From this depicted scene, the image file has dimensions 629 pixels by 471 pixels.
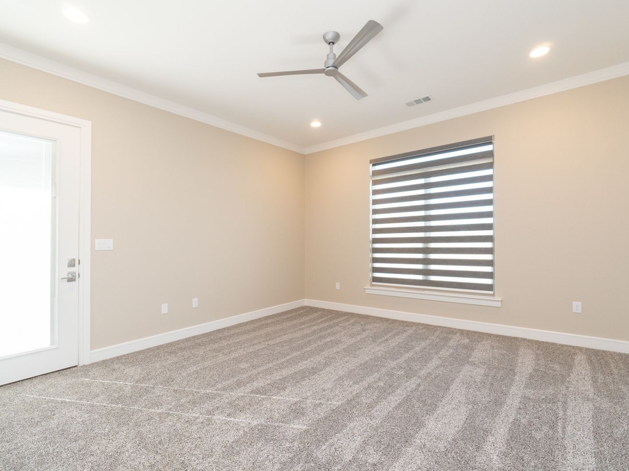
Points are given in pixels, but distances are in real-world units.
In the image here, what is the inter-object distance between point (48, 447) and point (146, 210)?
2.38m

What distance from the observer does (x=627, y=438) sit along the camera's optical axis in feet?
5.96

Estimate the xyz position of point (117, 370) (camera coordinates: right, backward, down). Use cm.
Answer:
(-187, -291, 128)

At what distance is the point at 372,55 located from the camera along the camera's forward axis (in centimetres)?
287

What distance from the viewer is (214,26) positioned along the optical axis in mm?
2482

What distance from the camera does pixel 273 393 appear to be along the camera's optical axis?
242cm

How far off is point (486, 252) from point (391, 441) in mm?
2913

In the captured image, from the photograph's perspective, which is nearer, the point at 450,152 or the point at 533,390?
the point at 533,390

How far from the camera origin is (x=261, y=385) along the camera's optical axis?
2.56 meters

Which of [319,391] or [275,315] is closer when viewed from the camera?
[319,391]

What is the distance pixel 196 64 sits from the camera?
302cm

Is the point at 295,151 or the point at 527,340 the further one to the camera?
the point at 295,151

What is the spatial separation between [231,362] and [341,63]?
9.70ft

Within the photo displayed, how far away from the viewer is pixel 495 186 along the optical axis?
385 centimetres

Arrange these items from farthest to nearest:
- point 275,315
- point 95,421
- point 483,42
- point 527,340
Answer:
point 275,315 > point 527,340 > point 483,42 > point 95,421

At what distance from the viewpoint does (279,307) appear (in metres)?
5.22

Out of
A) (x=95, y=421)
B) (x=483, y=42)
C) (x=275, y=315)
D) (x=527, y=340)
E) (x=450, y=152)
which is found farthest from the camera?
(x=275, y=315)

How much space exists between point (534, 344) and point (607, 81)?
9.55ft

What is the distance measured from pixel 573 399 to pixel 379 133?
12.9 feet

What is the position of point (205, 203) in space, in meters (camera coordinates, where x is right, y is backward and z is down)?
(-1.48, -4.17, -0.43)

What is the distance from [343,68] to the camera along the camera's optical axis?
3101 millimetres

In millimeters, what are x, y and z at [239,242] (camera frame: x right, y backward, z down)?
(-1132, -4621, 111)

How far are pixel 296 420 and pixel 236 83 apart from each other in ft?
10.8
